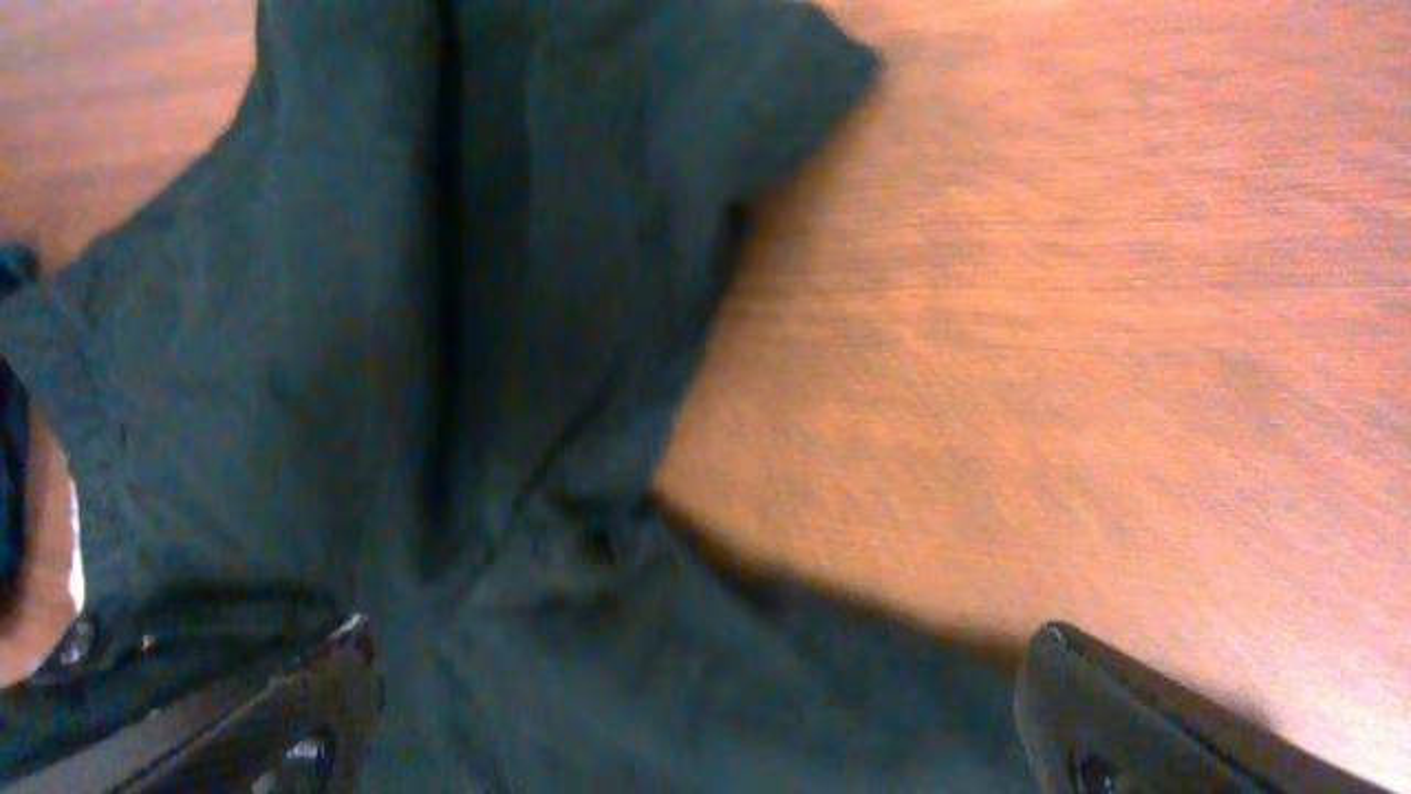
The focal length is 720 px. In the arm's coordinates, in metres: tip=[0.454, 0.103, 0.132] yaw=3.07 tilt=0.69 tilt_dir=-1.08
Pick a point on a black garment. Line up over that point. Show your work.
Black garment: pixel (356, 362)
Going straight down, the gripper lands at: (883, 567)
Error right in the image ≈ -0.222 m
Error up in the image ≈ 0.077 m
Image right, in the arm's axes = (cos(yaw), sin(yaw)) = (cos(3.07), sin(3.07)) = (-0.997, 0.072)
Image up, in the arm's axes = (-sin(yaw), cos(yaw)) = (-0.072, -0.997)
Move = error right · image right + error up · image up = -0.222 · (-0.997, 0.072) + 0.077 · (-0.072, -0.997) = (0.216, -0.093) m
Goal = tip + move = (0.454, 0.103) + (0.216, -0.093) = (0.670, 0.010) m
Length of the move = √(0.216² + (-0.093)²) = 0.235 m
Lined up before moving (within 0.02 m)? 0.235 ≥ 0.02, so no
